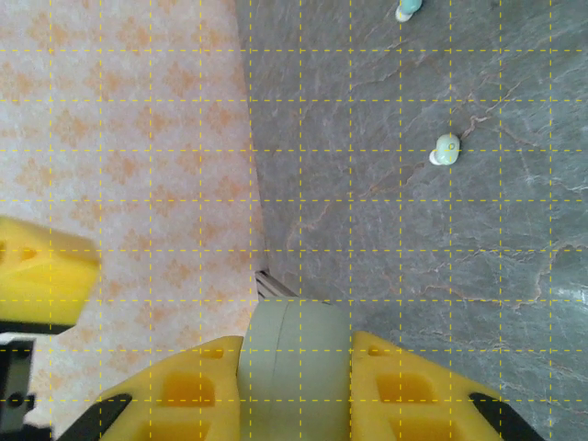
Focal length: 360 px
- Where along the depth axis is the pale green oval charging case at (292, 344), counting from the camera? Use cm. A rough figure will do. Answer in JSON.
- {"answer_cm": 8}
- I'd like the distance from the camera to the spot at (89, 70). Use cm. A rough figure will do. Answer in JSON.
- {"answer_cm": 59}
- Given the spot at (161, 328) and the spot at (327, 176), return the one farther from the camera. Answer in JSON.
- {"answer": "spot at (161, 328)"}
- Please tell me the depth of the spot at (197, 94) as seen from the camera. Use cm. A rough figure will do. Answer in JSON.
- {"answer_cm": 67}
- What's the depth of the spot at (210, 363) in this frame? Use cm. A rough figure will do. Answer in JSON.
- {"answer_cm": 7}
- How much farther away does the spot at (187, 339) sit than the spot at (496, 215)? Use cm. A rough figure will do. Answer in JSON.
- {"answer_cm": 49}
